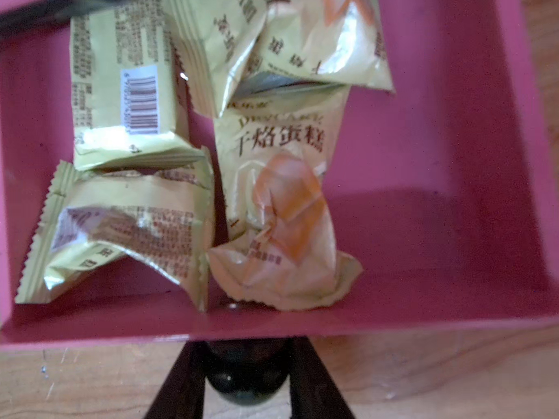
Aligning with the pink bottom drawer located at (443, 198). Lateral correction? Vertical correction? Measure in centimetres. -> Right: 7.2 centimetres and up: 4.2 centimetres.
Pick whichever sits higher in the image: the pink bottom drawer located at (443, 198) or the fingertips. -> The pink bottom drawer located at (443, 198).
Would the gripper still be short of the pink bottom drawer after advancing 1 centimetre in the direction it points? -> Yes.
